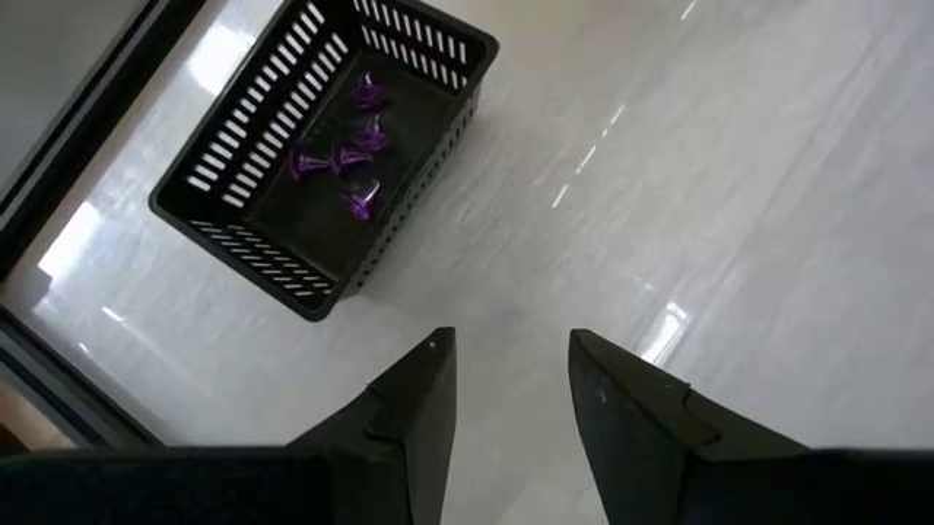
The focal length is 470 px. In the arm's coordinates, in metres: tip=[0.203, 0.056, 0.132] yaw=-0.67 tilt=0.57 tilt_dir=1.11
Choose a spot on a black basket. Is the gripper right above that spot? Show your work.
Black basket: at (273, 225)
Going straight down, the gripper lands at: (526, 358)
Offset right in the image ≈ -0.144 m
Offset up in the image ≈ 0.076 m
Image right, in the arm's axes = (cos(yaw), sin(yaw)) = (cos(-0.67), sin(-0.67)) = (0.784, -0.621)
Image up, in the arm's axes = (-sin(yaw), cos(yaw)) = (0.621, 0.784)
Move = offset right × image right + offset up × image up = -0.144 × (0.784, -0.621) + 0.076 × (0.621, 0.784) = (-0.066, 0.149) m
Goal = tip + move = (0.203, 0.056) + (-0.066, 0.149) = (0.137, 0.205) m
Distance to move = √((-0.066)² + 0.149²) = 0.163 m
Lined up (within 0.02 m)? 0.163 ≥ 0.02, so no
